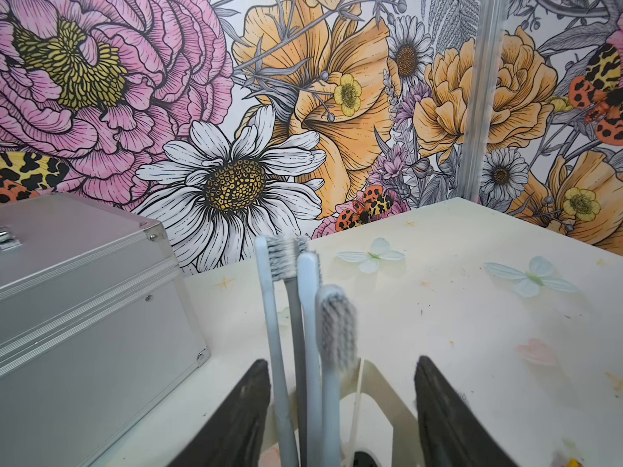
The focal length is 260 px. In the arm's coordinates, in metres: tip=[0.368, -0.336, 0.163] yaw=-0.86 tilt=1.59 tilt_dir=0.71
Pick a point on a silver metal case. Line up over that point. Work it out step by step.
Silver metal case: pixel (71, 308)
Going straight down, the gripper lands at: (344, 374)
Error right in the image ≈ -0.198 m
Error up in the image ≈ 0.082 m
Image right, in the arm's axes = (cos(yaw), sin(yaw)) = (cos(-0.86), sin(-0.86)) = (0.652, -0.758)
Image up, in the arm's axes = (-sin(yaw), cos(yaw)) = (0.758, 0.652)
Move = error right × image right + error up × image up = -0.198 × (0.652, -0.758) + 0.082 × (0.758, 0.652) = (-0.067, 0.204) m
Target = tip + move = (0.368, -0.336) + (-0.067, 0.204) = (0.301, -0.132) m
Length of the move = √((-0.067)² + 0.204²) = 0.215 m
Lined up before the move (within 0.02 m)? 0.215 ≥ 0.02, so no
